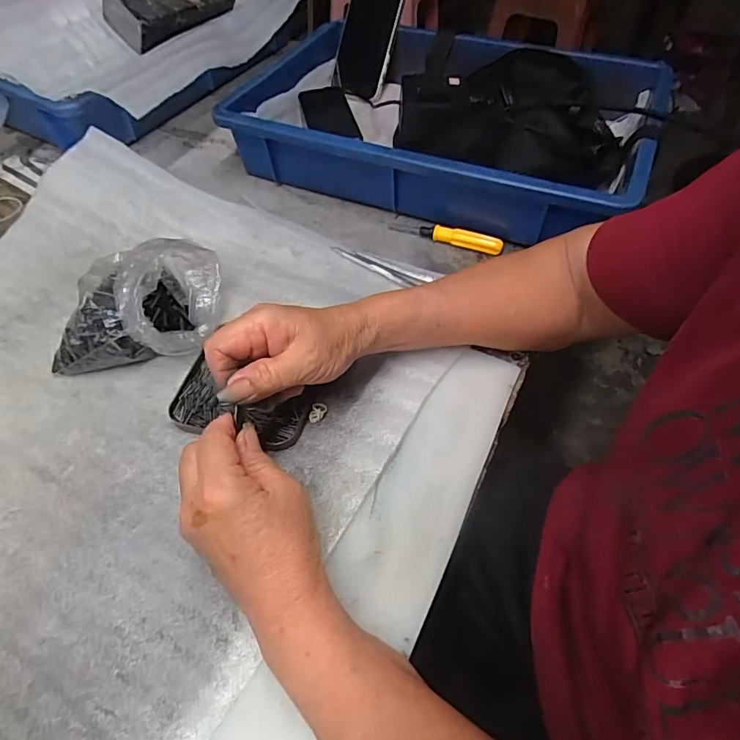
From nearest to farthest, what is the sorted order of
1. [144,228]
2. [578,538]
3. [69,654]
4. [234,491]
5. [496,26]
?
[234,491], [69,654], [578,538], [144,228], [496,26]

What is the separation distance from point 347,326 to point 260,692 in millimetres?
215

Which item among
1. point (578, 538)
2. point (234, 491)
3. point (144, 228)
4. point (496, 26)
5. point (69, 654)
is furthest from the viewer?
point (496, 26)

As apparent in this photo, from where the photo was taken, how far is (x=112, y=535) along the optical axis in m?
0.30

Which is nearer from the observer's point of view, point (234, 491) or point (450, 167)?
point (234, 491)

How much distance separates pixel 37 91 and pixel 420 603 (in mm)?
628

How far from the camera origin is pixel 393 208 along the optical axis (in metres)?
0.49

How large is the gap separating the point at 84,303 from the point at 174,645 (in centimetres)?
24.9

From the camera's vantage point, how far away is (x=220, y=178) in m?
0.55

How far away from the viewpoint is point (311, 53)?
23.31 inches

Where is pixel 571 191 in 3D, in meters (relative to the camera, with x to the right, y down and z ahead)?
(0.166, -0.147, 0.386)

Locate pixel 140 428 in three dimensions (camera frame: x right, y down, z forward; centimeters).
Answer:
(-17.3, 4.4, 35.2)

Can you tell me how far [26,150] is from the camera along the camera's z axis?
58.9 cm

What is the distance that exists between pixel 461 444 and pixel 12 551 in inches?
11.80

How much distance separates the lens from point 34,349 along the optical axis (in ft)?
1.30

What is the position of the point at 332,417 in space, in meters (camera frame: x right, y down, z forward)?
(-0.028, 0.036, 0.353)

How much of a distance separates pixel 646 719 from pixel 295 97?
640mm

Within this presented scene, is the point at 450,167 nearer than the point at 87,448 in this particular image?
No

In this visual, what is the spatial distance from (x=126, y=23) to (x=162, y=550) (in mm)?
598

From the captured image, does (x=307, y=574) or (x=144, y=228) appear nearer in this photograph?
(x=307, y=574)

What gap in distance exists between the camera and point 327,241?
1.569 ft

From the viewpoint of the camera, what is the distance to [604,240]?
327 mm

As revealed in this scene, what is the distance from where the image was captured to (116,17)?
0.55 meters
